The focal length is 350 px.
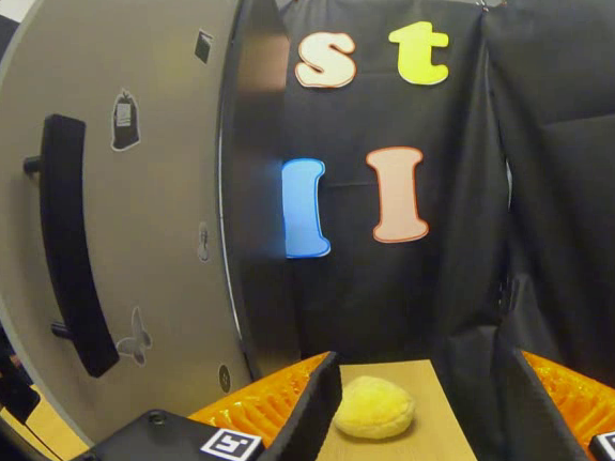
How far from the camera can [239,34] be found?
0.41 meters

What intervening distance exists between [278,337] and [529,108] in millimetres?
844

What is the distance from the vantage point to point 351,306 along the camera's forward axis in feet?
3.16

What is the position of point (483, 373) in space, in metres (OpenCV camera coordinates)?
(0.485, 0.502, 0.830)

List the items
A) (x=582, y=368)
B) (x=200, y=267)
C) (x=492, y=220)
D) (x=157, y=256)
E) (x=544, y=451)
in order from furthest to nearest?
(x=492, y=220) > (x=582, y=368) > (x=200, y=267) > (x=157, y=256) > (x=544, y=451)

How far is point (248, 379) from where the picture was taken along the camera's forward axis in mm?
453

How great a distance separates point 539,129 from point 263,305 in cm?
75.9

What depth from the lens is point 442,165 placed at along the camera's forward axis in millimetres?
941

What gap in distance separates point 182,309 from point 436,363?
0.89m

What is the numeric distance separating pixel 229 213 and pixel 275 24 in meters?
0.45

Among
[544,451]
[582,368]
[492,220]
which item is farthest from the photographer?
[492,220]

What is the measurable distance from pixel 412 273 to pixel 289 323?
445 millimetres

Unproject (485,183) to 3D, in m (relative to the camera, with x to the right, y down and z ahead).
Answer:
(0.511, -0.157, 0.879)

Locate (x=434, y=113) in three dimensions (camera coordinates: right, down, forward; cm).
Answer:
(37.4, -41.1, 93.3)

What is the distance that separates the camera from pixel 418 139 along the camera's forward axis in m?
0.94

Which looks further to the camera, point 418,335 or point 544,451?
point 418,335

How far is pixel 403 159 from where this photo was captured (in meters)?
0.94

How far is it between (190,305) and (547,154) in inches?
31.27

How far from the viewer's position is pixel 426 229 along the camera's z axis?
94.6cm

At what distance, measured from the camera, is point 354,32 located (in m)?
0.96

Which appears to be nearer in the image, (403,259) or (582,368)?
(582,368)

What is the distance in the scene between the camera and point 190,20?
305 mm

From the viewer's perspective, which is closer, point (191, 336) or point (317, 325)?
point (191, 336)
